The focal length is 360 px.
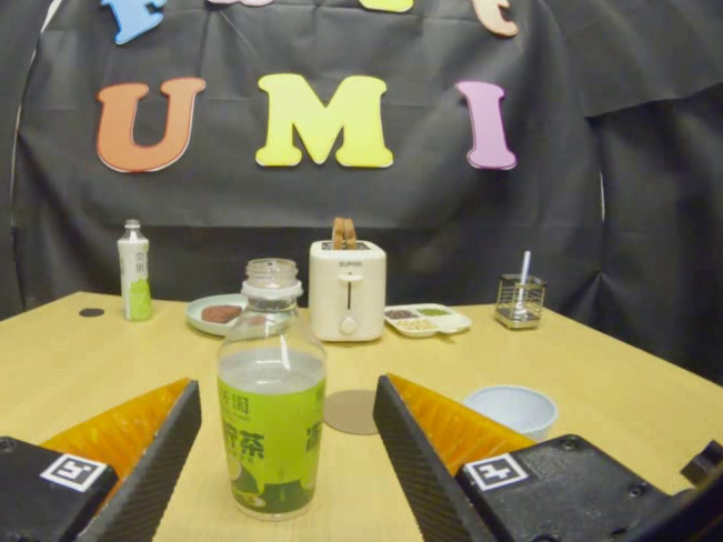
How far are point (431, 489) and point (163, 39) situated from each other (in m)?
1.18

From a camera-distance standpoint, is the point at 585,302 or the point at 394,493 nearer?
the point at 394,493

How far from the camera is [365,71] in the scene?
83.5 centimetres

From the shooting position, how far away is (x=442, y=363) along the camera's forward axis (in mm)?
508

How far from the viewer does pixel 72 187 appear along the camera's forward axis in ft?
2.21

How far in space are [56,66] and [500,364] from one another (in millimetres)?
1382

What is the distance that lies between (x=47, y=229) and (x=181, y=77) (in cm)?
61.1

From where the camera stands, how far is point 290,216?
831 mm

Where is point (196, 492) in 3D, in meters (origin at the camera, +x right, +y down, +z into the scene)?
(-0.115, 0.206, 0.205)

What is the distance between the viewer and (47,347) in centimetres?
36.9

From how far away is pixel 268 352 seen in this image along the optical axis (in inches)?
6.73

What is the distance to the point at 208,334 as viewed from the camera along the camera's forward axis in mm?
558

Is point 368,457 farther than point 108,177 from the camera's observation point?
No

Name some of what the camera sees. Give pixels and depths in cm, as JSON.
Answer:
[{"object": "table", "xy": [17, 379], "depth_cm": 25.9}, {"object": "white toaster", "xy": [347, 289], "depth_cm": 55.7}, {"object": "plate", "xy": [210, 327], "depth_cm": 55.0}, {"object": "coaster", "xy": [351, 411], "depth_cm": 36.6}, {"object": "cup", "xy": [513, 408], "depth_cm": 23.9}, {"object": "bottle", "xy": [271, 391], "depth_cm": 16.6}]

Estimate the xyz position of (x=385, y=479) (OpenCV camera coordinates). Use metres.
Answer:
(0.032, 0.206, 0.258)

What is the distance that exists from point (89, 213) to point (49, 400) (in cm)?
67.1

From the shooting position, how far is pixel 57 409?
9.54 inches

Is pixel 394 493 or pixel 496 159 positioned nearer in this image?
pixel 394 493
